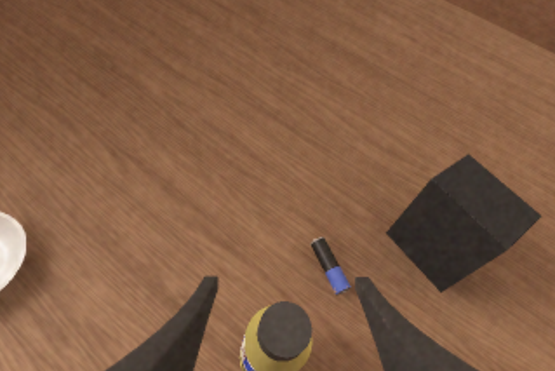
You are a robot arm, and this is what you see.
Input: Of the bottle and the battery, which do my fingertips lie closer to? Reply in plain English.
Output: The bottle sits closer.
Input: Is the gripper pointing at point (232,242) tightly enough, meaning within 30 mm?
Output: No.
Input: Compared with the jaws, is the box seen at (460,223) on the left or the right? Reply in plain English.
Output: Right, I think.
